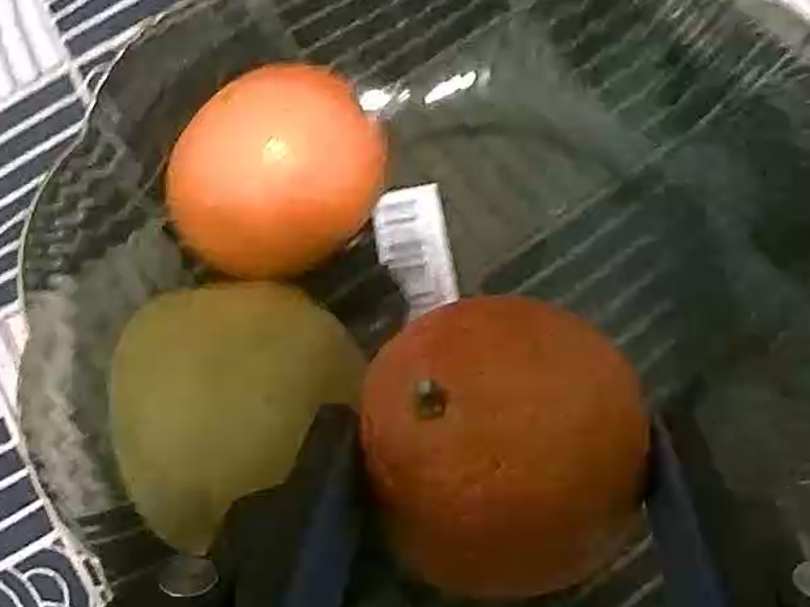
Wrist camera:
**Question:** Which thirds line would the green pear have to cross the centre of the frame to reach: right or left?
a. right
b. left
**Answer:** a

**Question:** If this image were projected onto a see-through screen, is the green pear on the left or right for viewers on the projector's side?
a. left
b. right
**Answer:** a

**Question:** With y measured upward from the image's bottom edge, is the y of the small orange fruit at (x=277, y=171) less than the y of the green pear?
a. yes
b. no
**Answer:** b

